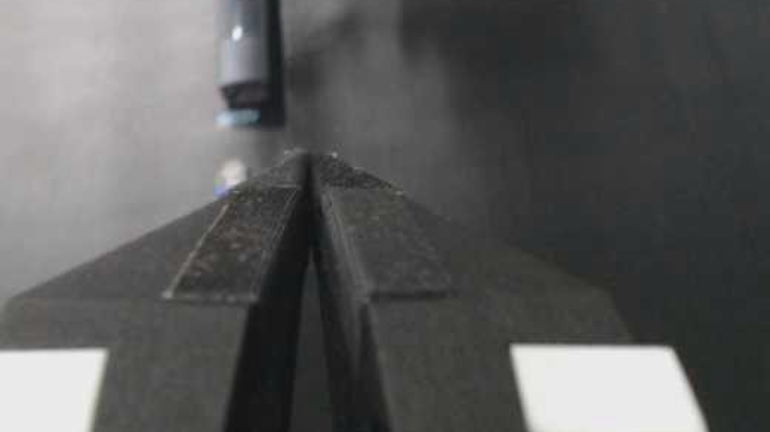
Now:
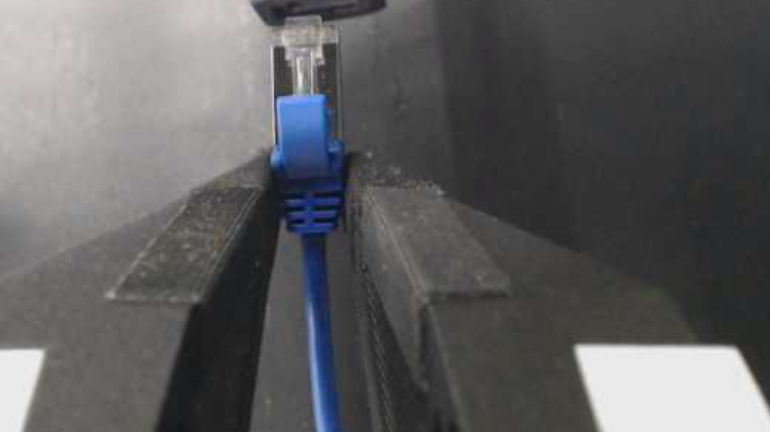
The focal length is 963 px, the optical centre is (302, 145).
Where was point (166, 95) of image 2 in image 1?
[163, 75]
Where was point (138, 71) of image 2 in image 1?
[146, 62]
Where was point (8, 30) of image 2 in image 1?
[67, 37]
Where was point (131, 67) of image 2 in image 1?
[142, 59]
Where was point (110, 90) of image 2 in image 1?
[129, 71]
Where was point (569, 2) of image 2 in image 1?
[401, 31]
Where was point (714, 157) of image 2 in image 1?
[478, 112]
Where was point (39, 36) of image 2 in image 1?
[86, 41]
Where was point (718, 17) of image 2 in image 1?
[485, 41]
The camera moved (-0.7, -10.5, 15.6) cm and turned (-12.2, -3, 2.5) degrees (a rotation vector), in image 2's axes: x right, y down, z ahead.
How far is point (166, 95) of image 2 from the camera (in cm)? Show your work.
Same point in image 1: (163, 75)
Lens distortion: small
With the camera's turn undone = (163, 75) rotated by (12.2, 3, -2.5) degrees = (202, -131)
Disparity in y = -131 - 95 = -226 px
Pixels from centre = -131 - 145 = -276 px
Depth = (focal length * move down - pixels from centre * move ahead) / disparity = (963 * (-10.5) - (-276) * 15.6) / (-226) = (-10111.5 - (-4305.6)) / (-226) = -5805.9 / (-226) = 25.7 cm
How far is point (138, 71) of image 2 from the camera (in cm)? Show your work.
Same point in image 1: (146, 62)
Lens distortion: small
With the camera's turn undone = (146, 62) rotated by (12.2, 3, -2.5) degrees = (184, -144)
Disparity in y = -144 - 71 = -215 px
Pixels from centre = -144 - 145 = -289 px
Depth = (focal length * move down - pixels from centre * move ahead) / disparity = (963 * (-10.5) - (-289) * 15.6) / (-215) = (-10111.5 - (-4508.4)) / (-215) = -5603.1 / (-215) = 26.1 cm
